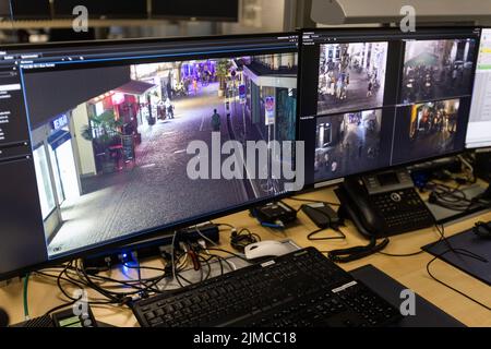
Input: What is the depth value of the black desk mat at pixel column 395, row 300 in meters? No need to be exact.
Output: Maybe 1.3 m.
Input: Please report the distance between the lens and the desk telephone at pixel column 384, row 204. Measure in meters. No need to be exact.
Output: 1.6 m from the camera.
Input: How far off is the desk telephone at pixel column 384, row 204 from the computer mouse at pixel column 266, row 250 in meters? No need to be exact.
Output: About 0.3 m, straight-line.
